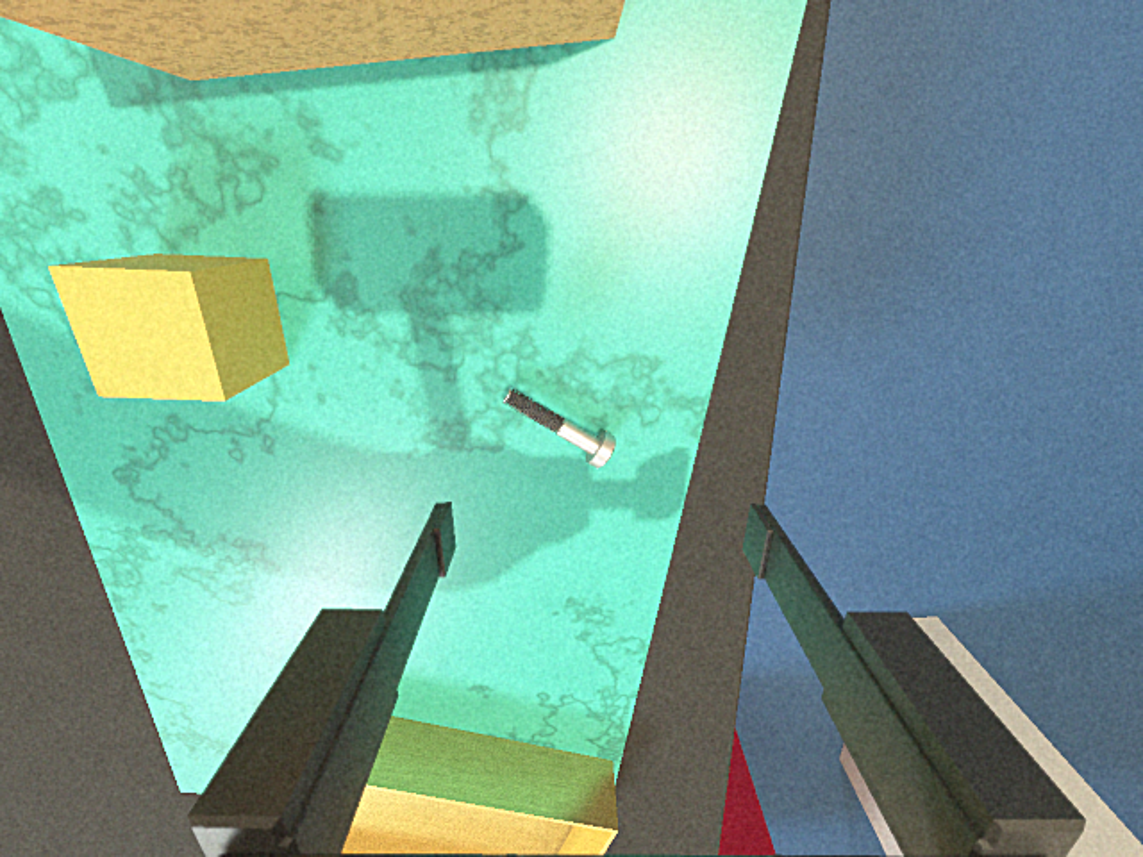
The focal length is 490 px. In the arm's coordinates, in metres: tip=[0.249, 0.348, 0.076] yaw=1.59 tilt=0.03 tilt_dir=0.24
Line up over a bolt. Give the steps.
Bolt: at (565, 429)
Going straight down, the gripper lands at: (593, 461)
Error right in the picture: about -0.012 m
Error up in the picture: about 0.012 m
Picture right, in the arm's axes = (cos(yaw), sin(yaw)) = (cos(1.59), sin(1.59)) = (-0.019, 1.000)
Picture up, in the arm's axes = (-sin(yaw), cos(yaw)) = (-1.000, -0.019)
Move = error right * picture right + error up * picture up = -0.012 * (-0.019, 1.000) + 0.012 * (-1.000, -0.019) = (-0.012, -0.012) m
Goal = tip + move = (0.249, 0.348) + (-0.012, -0.012) = (0.237, 0.336) m
Distance to move = sqrt((-0.012)^2 + (-0.012)^2) = 0.017 m
Lined up before the move (within 0.02 m)? 0.017 < 0.02, so yes
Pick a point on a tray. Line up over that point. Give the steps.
Tray: at (481, 784)
Going straight down, the gripper lands at: (593, 461)
Error right in the picture: about -0.058 m
Error up in the picture: about -0.194 m
Picture right, in the arm's axes = (cos(yaw), sin(yaw)) = (cos(1.59), sin(1.59)) = (-0.019, 1.000)
Picture up, in the arm's axes = (-sin(yaw), cos(yaw)) = (-1.000, -0.019)
Move = error right * picture right + error up * picture up = -0.058 * (-0.019, 1.000) + (-0.194) * (-1.000, -0.019) = (0.195, -0.054) m
Goal = tip + move = (0.249, 0.348) + (0.195, -0.054) = (0.444, 0.294) m
Distance to move = sqrt(0.195^2 + (-0.054)^2) = 0.202 m
Lined up before the move (within 0.02 m)? 0.202 >= 0.02, so no
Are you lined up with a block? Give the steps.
Block: at (174, 324)
Going straight down, the gripper lands at: (593, 461)
Error right in the picture: about -0.130 m
Error up in the picture: about 0.061 m
Picture right, in the arm's axes = (cos(yaw), sin(yaw)) = (cos(1.59), sin(1.59)) = (-0.019, 1.000)
Picture up, in the arm's axes = (-sin(yaw), cos(yaw)) = (-1.000, -0.019)
Move = error right * picture right + error up * picture up = -0.130 * (-0.019, 1.000) + 0.061 * (-1.000, -0.019) = (-0.059, -0.131) m
Goal = tip + move = (0.249, 0.348) + (-0.059, -0.131) = (0.190, 0.217) m
Distance to move = sqrt((-0.059)^2 + (-0.131)^2) = 0.144 m
Lined up (within 0.02 m)? 0.144 >= 0.02, so no
